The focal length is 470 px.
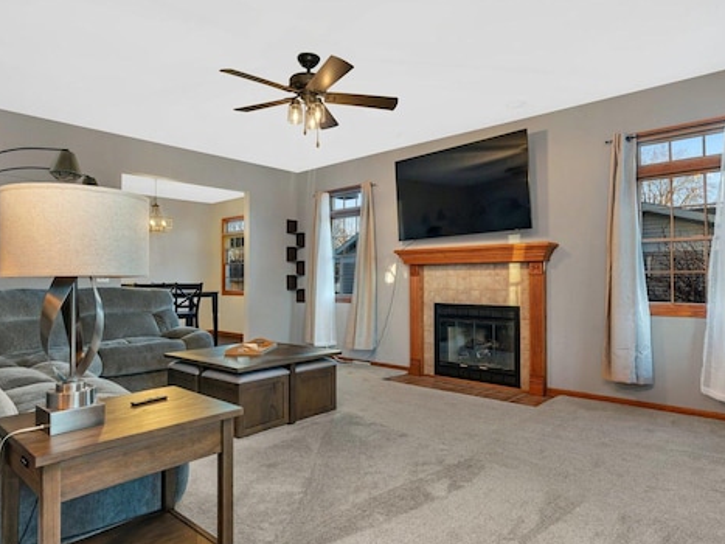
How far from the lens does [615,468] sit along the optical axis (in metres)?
2.49

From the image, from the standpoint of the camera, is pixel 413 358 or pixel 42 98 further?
pixel 413 358

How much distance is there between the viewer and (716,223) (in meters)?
3.35

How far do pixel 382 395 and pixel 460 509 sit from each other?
216 centimetres

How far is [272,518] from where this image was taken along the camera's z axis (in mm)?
2009

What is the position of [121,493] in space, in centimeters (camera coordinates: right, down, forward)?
(-94, 87, 185)

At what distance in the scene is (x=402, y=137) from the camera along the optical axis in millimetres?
5206

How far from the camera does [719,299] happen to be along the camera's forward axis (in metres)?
3.26

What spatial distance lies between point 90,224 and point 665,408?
13.4ft

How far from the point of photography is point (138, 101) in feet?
14.0

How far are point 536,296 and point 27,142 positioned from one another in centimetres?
500

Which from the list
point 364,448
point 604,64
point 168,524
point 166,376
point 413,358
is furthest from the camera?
point 413,358

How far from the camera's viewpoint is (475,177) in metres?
4.78

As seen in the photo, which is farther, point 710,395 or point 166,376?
point 166,376

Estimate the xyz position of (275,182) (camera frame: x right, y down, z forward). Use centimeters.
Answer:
(-119, -123, 663)

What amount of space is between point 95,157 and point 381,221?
3126 millimetres

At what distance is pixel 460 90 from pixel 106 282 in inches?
167

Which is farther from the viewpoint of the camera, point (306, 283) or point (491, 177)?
point (306, 283)

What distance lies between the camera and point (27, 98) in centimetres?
422

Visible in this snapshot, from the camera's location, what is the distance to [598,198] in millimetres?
4044

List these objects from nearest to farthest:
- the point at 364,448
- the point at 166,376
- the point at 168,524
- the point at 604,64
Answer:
the point at 168,524 < the point at 364,448 < the point at 604,64 < the point at 166,376

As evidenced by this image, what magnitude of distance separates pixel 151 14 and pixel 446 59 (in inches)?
75.7

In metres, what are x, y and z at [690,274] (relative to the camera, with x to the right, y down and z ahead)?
(2.62, 0.02, 3.65)
